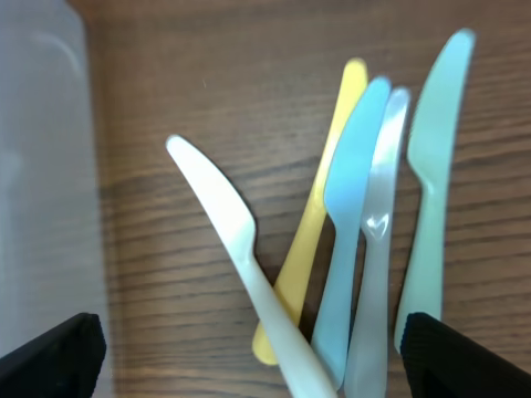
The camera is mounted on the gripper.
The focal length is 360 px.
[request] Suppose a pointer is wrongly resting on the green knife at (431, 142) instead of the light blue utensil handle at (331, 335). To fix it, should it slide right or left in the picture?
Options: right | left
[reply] left
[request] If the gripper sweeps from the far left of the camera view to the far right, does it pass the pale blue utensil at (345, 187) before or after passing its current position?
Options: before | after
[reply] after
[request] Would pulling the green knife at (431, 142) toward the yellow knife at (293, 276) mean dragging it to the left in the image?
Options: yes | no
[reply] yes
